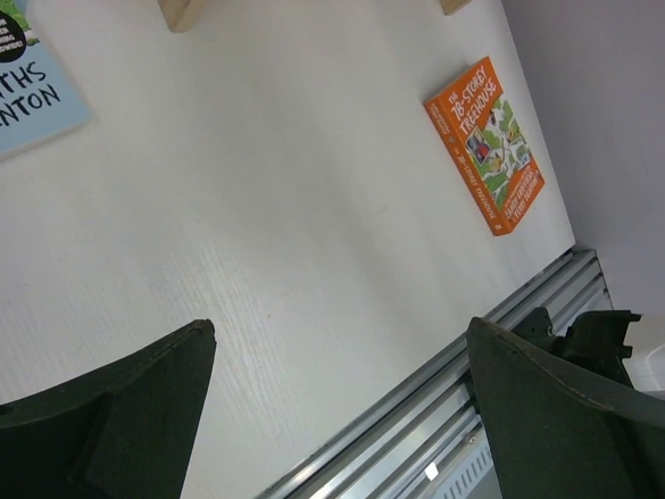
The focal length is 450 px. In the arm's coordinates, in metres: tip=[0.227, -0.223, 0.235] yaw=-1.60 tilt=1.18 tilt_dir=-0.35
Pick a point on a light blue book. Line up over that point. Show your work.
Light blue book: pixel (24, 101)
Going straight down, the gripper lands at: (161, 349)
Offset right in the picture ≈ -0.102 m
Offset up in the picture ≈ 0.146 m
Picture right, in the arm's axes = (cos(yaw), sin(yaw)) = (cos(-1.60), sin(-1.60)) = (-0.029, -1.000)
Picture up, in the arm's axes = (-sin(yaw), cos(yaw)) = (1.000, -0.029)
Move = offset right · picture right + offset up · picture up = -0.102 · (-0.029, -1.000) + 0.146 · (1.000, -0.029) = (0.149, 0.098) m
Goal = tip + move = (0.227, -0.223) + (0.149, 0.098) = (0.376, -0.125) m
Length of the move = √(0.149² + 0.098²) = 0.178 m
Lined up already (within 0.02 m)? 0.178 ≥ 0.02, so no
